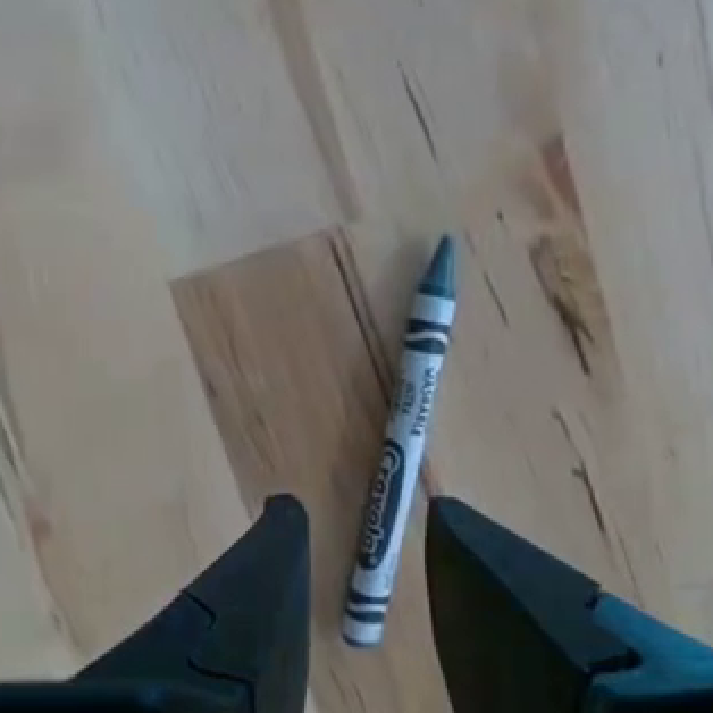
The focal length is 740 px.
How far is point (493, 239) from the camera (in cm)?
15.6
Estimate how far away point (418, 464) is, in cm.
16.0
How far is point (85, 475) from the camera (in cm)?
16.6
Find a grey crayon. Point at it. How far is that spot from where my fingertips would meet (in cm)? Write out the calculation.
Where the fingertips would meet: at (378, 528), depth ≈ 10.9 cm
Grey crayon: at (396, 450), depth ≈ 15.7 cm
Forward = object depth - fingertip depth = 15.7 - 10.9 = 4.8 cm
Right of the fingertips ≈ 0.9 cm
Down from the fingertips ≈ -0.8 cm
Total distance = √(forward² + right² + down²) = √(4.8² + 0.9² + (-0.8)²) = 4.9 cm
